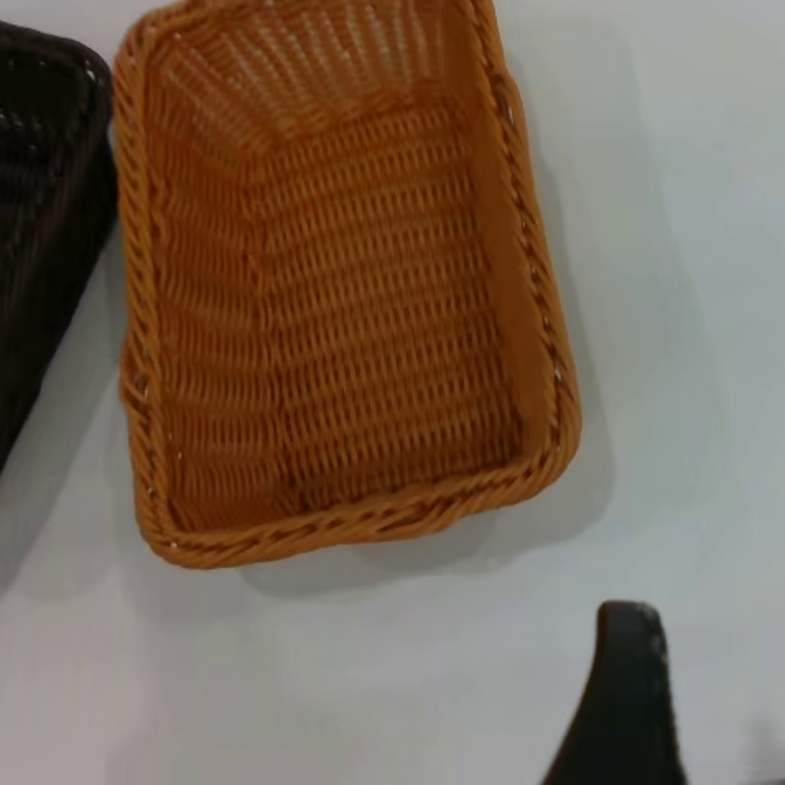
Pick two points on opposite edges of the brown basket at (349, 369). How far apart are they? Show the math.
Real size ≈ 19.9 cm
Edges: (127, 292), (544, 238)
Apparent size = √((544 − 127)² + (292 − 238)²) = 420 px
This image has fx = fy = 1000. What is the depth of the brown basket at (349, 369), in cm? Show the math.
Distance = focal length × real size / apparent size = 1000 × 19.9 / 420 = 47.4 cm
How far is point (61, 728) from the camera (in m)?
0.493
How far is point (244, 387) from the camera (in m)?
0.511
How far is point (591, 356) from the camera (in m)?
0.507
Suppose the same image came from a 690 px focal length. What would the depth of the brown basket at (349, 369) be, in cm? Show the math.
Distance = focal length × real size / apparent size = 690 × 19.9 / 420 = 32.7 cm
